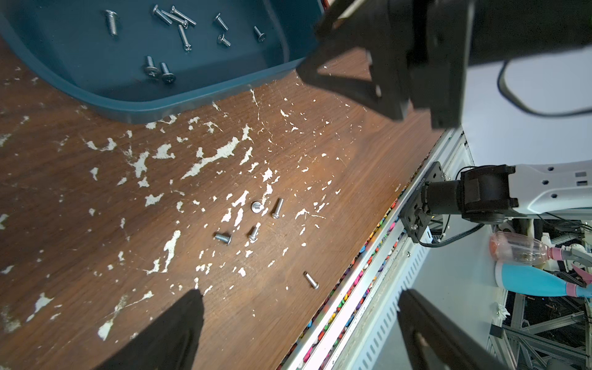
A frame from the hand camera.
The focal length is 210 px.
Prompt: Is the TCP nearer the dark teal storage box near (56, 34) or the small silver screw near (225, 238)?
Response: small silver screw

